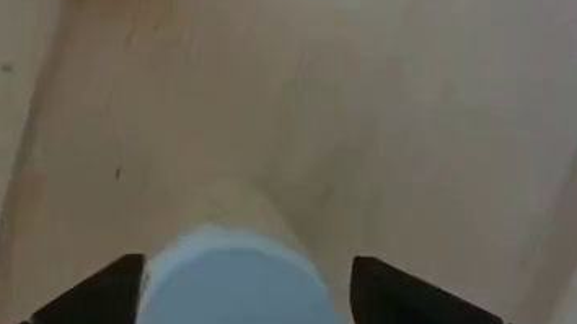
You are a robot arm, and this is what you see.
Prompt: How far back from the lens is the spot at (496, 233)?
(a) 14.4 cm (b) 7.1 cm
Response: a

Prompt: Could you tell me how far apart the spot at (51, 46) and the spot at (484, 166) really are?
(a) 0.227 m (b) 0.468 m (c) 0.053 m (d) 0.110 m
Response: d

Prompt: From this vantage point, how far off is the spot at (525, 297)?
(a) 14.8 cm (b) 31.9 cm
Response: a

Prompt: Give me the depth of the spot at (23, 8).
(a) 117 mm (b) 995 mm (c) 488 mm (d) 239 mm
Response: a

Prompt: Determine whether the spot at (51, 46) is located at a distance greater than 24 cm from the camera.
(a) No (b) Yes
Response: a

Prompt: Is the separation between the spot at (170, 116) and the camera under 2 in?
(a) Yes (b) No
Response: b

